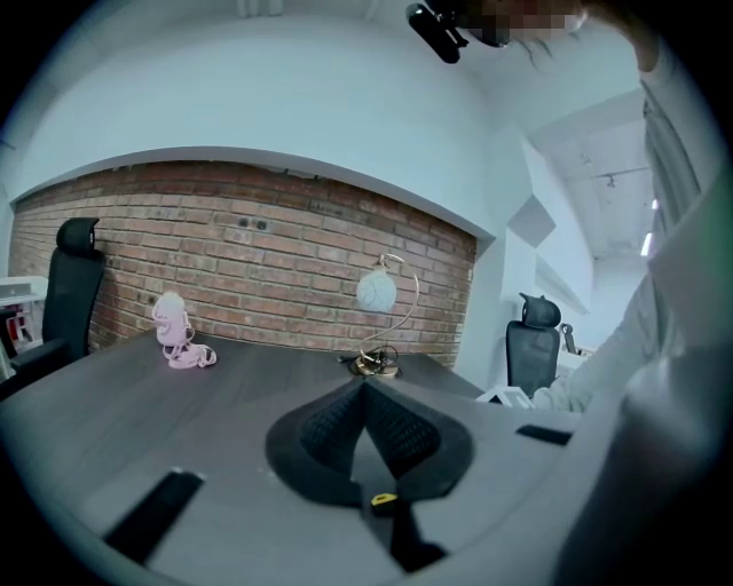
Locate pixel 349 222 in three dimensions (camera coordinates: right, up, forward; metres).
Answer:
(-0.065, 0.286, 0.670)

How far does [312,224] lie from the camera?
2.048 feet

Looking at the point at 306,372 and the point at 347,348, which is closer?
the point at 306,372

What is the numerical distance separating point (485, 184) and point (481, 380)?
1039mm

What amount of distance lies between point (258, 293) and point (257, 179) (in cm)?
45.1

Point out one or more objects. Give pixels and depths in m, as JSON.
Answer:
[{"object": "white globe lamp", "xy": [375, 292], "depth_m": 0.516}, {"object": "red brick wall", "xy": [286, 263], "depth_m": 0.607}]

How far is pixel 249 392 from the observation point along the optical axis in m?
0.324

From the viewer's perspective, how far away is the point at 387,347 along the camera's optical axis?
2.516 feet

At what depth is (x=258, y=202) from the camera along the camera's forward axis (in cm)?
55.1

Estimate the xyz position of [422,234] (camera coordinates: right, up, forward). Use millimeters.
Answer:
(268, 282, 781)

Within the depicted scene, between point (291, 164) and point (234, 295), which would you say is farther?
point (234, 295)

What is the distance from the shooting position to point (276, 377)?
1.364 ft

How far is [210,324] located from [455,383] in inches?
37.15

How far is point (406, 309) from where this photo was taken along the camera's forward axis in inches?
30.77

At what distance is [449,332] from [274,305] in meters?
0.868

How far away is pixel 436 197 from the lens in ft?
2.068

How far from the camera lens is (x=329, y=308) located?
67.1 cm

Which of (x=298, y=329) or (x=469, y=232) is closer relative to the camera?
(x=298, y=329)
